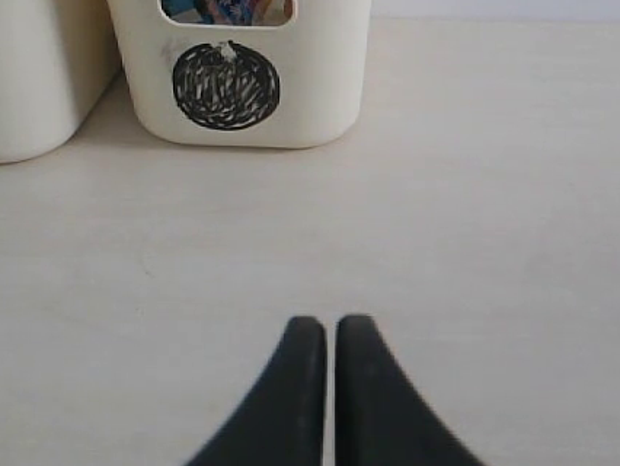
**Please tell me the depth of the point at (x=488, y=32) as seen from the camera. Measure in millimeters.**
619

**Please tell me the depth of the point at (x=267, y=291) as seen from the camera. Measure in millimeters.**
379

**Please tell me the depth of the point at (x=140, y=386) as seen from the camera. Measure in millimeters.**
336

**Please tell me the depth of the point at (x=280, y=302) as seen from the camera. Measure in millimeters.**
374

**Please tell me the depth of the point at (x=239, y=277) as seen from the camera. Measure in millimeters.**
388

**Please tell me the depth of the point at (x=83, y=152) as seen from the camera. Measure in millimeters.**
481

